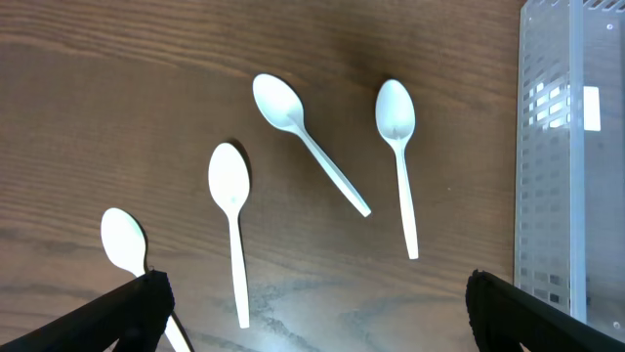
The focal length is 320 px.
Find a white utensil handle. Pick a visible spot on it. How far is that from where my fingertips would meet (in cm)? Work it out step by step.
Where the fingertips would meet: at (311, 289), depth ≈ 9.5 cm
White utensil handle: at (408, 221), depth ≈ 29.9 cm
Ahead = object depth − fingertip depth = 29.9 − 9.5 = 20.4 cm
Right of the fingertips ≈ 8.9 cm
Down from the fingertips ≈ 0.8 cm
Distance = √(ahead² + right² + down²) = √(20.4² + 8.9² + 0.8²) = 22.3 cm
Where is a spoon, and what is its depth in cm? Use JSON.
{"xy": [278, 103], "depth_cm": 30.8}
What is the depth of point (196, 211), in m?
0.305
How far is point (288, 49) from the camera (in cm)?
32.8
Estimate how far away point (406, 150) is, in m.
0.310
